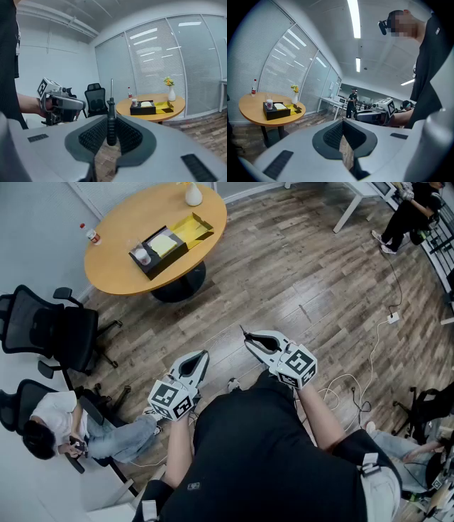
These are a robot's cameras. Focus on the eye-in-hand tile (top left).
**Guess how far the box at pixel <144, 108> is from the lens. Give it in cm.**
63.6 centimetres.

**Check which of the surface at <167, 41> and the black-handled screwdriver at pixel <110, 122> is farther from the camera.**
The surface at <167, 41>.

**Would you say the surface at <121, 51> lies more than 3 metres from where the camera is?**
No.

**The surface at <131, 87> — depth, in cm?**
166.5 centimetres.

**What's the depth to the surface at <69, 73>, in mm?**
1504 millimetres.

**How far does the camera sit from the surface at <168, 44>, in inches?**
40.5 inches.

